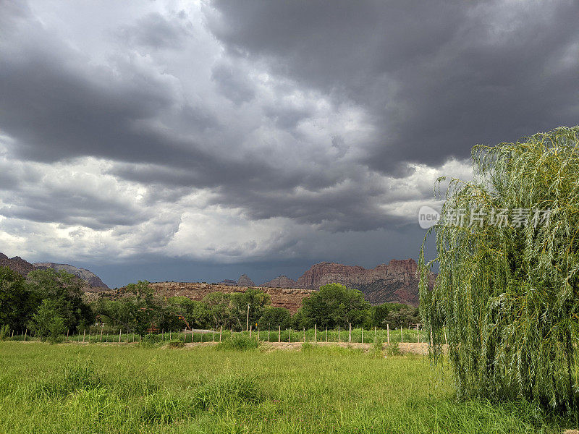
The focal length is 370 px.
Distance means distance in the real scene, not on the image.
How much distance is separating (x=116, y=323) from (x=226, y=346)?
28093mm

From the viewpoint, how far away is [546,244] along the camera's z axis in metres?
7.96

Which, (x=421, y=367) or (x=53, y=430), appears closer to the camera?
(x=53, y=430)

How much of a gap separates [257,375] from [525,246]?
33.7 feet

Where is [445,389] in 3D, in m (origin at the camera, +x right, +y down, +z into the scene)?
(4.79, 5.30, 11.21)

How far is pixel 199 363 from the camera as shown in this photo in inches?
752

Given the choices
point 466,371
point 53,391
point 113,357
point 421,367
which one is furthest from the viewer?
point 113,357

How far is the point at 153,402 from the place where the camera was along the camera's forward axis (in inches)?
373

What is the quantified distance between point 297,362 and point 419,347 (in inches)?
449

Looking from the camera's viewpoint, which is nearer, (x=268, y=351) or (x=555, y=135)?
(x=555, y=135)

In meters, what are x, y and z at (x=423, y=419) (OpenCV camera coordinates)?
(3.07, 4.64, 8.35)

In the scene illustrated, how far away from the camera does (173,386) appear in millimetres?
12133

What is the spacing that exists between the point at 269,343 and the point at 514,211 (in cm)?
2625

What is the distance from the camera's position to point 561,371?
7500 millimetres

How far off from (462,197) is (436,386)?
17.6 feet

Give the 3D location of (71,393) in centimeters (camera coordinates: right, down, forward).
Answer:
(-592, 478, 991)

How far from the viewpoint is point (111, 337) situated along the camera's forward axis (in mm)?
43531

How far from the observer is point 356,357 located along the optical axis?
72.2ft

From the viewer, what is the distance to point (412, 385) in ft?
40.9

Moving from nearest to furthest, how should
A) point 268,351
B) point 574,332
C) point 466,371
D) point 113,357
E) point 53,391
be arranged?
1. point 574,332
2. point 466,371
3. point 53,391
4. point 113,357
5. point 268,351

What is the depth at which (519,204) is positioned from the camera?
8562 mm

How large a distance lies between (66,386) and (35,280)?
44.2 m

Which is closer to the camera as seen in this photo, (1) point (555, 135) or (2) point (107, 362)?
(1) point (555, 135)
